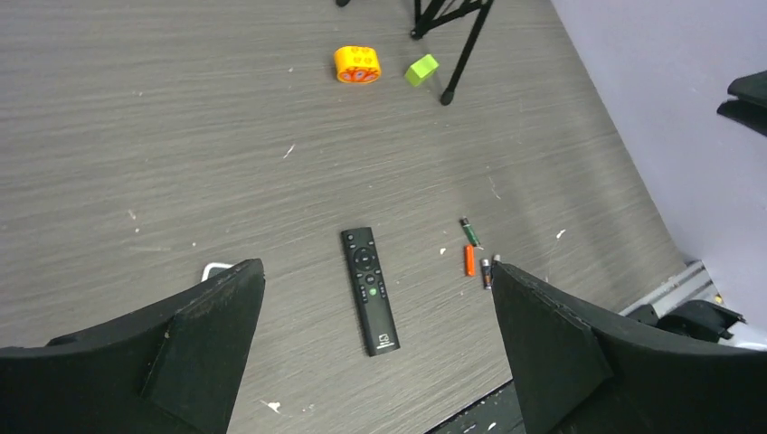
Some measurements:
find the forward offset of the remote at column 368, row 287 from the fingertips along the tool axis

15.5 centimetres

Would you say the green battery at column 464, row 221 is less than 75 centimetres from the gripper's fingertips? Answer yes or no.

yes

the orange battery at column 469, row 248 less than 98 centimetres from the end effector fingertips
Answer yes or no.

yes

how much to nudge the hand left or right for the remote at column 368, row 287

left 1.4 centimetres

